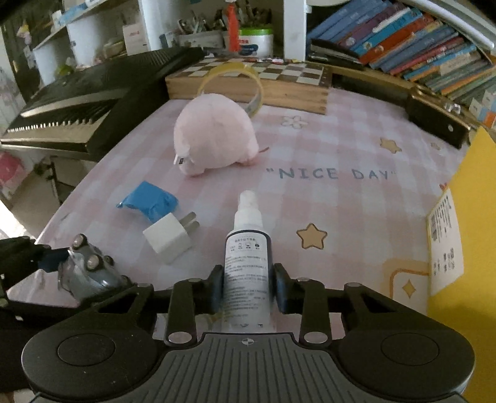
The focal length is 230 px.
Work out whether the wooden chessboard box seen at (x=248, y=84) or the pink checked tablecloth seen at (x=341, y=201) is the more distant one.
Probably the wooden chessboard box.

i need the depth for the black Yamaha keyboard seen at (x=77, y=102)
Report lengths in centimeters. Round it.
41 centimeters or so.

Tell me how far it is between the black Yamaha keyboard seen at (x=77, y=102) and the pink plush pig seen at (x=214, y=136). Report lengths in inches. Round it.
Straight line: 20 inches.

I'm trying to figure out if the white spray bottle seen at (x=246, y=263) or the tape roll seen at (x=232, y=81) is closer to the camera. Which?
That's the white spray bottle.

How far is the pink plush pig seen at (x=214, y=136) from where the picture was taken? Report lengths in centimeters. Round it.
Maybe 20 centimeters.

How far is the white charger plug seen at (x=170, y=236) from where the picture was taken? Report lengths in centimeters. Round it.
I'd estimate 16 centimeters.

